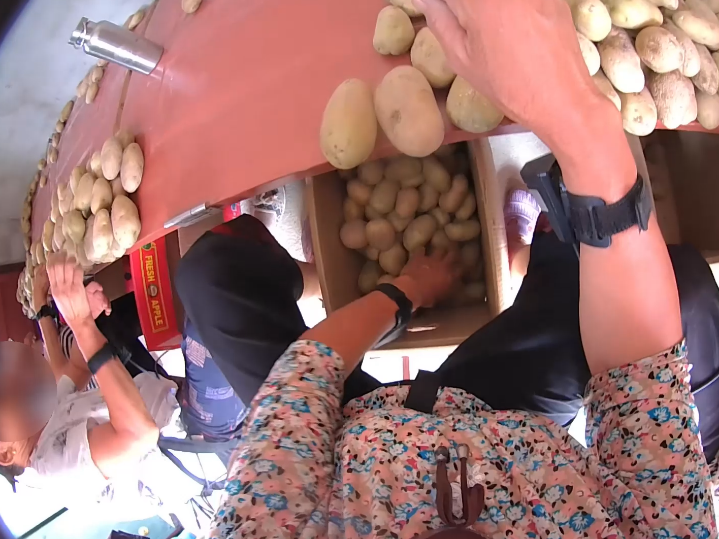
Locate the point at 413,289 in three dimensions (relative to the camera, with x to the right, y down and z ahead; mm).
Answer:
(76, 29, 433)

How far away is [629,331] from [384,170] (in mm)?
478

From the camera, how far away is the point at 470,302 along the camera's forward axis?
24.73 inches

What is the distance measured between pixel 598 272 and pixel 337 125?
24.9cm

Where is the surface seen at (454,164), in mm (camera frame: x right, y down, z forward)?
(170, -198, 542)

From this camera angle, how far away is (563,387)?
0.250 meters

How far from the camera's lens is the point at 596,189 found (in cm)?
13.2

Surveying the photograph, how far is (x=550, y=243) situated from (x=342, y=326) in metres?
0.250

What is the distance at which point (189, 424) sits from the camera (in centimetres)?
54.9

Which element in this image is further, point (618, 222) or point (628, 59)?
point (628, 59)

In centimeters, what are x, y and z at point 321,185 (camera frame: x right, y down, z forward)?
(-7.1, -14.8, 54.1)

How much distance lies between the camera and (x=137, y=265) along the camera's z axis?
2.384 ft

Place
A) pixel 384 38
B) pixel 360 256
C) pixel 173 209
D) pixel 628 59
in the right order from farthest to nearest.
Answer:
pixel 360 256
pixel 173 209
pixel 384 38
pixel 628 59

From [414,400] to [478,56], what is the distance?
0.325 metres

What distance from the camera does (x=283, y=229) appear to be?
2.661 ft

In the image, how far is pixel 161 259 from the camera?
0.819 meters

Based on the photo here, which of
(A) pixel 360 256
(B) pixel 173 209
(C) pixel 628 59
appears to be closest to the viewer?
(C) pixel 628 59

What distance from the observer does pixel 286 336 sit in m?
0.409

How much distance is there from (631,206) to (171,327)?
102.6 cm

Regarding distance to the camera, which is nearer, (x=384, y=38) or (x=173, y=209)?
(x=384, y=38)

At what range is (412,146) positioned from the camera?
0.264 m

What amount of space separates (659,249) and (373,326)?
0.312 meters
